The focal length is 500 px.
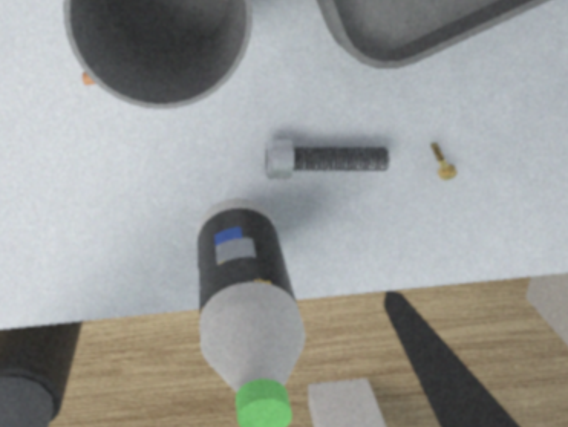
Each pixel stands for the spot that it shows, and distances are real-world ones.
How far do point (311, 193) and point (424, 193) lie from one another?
97mm

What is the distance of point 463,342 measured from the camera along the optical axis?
1.713 metres

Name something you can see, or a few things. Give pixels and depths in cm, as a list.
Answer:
- bolt (320, 158): 38.5 cm
- bottle (248, 311): 31.3 cm
- mug (161, 5): 31.8 cm

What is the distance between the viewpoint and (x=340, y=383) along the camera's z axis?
171.5 cm

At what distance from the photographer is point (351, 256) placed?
0.471 metres

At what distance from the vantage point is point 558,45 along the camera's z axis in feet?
1.289

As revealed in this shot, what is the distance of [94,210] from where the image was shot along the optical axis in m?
0.399

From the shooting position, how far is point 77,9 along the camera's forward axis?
0.230 meters

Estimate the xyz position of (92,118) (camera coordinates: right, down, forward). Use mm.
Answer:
(-146, -72, 356)

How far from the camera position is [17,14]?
305 mm

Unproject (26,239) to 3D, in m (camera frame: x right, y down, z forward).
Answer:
(-0.221, 0.023, 0.403)

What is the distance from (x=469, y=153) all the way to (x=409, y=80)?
8.8cm

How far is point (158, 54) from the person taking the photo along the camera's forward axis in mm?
326
